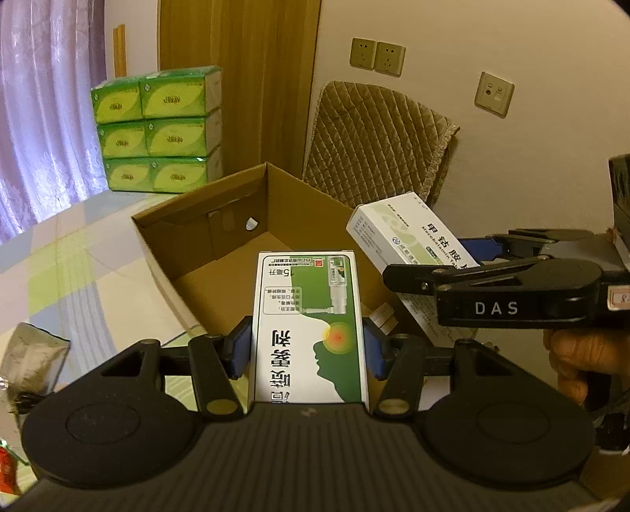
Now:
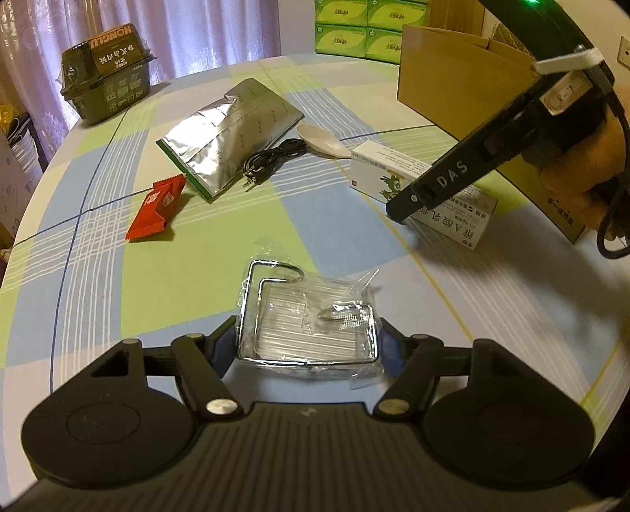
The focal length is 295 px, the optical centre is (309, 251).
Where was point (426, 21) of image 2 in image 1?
[204, 138]
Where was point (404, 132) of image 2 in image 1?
hidden
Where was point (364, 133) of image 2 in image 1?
hidden
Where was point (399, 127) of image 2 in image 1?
hidden
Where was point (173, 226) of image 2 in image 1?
[19, 484]
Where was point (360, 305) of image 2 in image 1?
out of view
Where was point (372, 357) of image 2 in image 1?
out of view
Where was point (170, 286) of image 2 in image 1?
out of view
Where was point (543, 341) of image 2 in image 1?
out of view
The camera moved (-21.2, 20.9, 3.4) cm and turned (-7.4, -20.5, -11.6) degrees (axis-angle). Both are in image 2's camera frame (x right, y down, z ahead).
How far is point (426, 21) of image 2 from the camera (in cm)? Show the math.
In image 1: (204, 138)
Lens distortion: too large to triangulate
Estimated depth ≈ 45.0 cm
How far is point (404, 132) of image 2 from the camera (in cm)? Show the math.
In image 1: hidden, so can't triangulate
Estimated depth ≈ 33.5 cm
